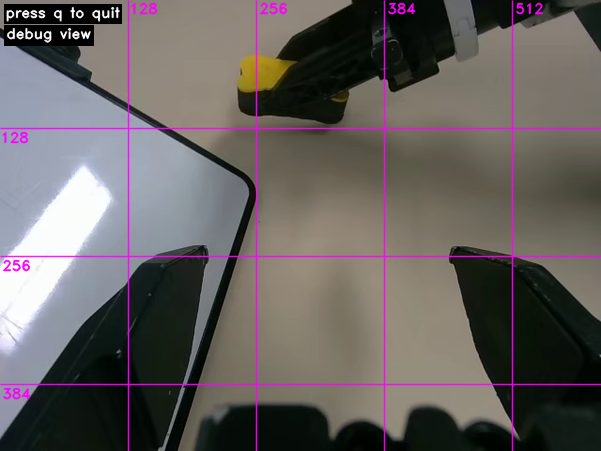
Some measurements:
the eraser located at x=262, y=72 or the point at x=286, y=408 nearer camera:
the point at x=286, y=408
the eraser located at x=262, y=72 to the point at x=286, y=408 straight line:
196 mm
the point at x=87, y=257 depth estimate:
146 mm
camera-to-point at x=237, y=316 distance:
172 mm
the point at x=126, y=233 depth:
159 mm
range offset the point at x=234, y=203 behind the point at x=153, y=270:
124 mm
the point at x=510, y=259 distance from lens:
81 mm
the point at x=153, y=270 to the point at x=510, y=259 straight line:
76 mm
